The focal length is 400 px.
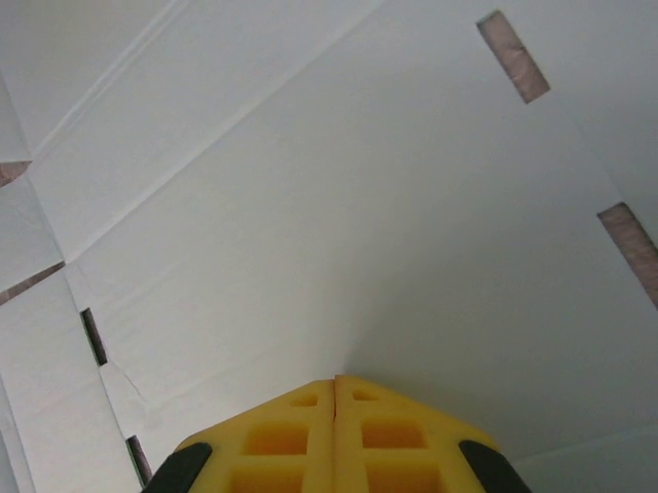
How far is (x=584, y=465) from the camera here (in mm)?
77

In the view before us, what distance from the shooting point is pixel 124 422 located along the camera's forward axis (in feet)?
0.408

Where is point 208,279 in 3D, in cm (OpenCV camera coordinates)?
(-3.4, 0.9, 11.0)

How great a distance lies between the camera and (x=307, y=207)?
0.097 metres

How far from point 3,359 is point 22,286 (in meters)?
0.030

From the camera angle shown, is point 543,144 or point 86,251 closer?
point 543,144

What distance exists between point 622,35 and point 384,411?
0.082 metres

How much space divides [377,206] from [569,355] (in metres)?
0.049

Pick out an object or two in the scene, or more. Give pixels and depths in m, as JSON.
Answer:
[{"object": "sheet", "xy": [360, 205], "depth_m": 0.092}]

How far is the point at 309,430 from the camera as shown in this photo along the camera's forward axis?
2.71 inches

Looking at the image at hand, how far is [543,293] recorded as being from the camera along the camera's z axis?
0.079 m

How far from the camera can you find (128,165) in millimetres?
124

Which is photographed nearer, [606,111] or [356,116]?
[606,111]

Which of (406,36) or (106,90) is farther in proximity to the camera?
(106,90)

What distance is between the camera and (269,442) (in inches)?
2.86

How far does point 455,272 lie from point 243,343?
57 millimetres

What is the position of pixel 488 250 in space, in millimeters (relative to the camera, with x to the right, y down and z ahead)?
(33, 1, 83)

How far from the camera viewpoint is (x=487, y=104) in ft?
0.271
